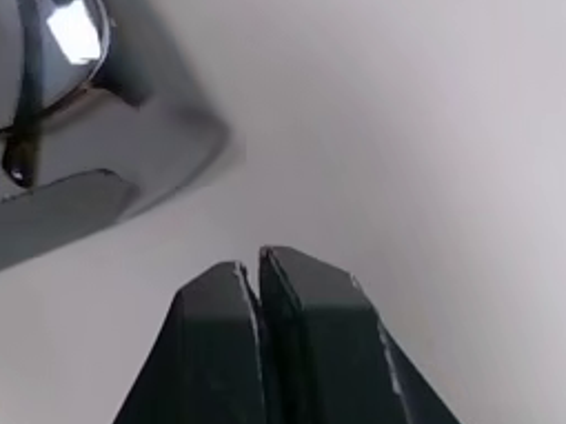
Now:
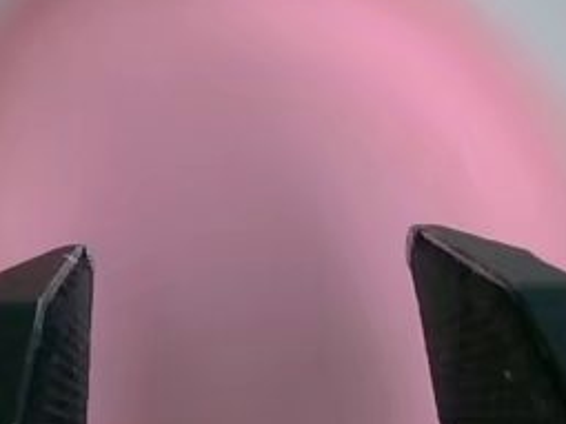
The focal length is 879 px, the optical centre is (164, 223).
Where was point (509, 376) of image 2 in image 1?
on the gripper
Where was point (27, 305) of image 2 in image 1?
on the gripper
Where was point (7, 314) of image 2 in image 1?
on the gripper
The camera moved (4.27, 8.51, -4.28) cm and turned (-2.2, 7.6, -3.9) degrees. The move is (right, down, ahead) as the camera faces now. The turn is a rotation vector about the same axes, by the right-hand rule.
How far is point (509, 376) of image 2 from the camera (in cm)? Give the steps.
In image 1: it moves with the camera, so can't triangulate
Depth ~ 7.5 cm
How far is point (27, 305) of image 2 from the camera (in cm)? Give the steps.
In image 1: it moves with the camera, so can't triangulate
Depth ~ 7.8 cm
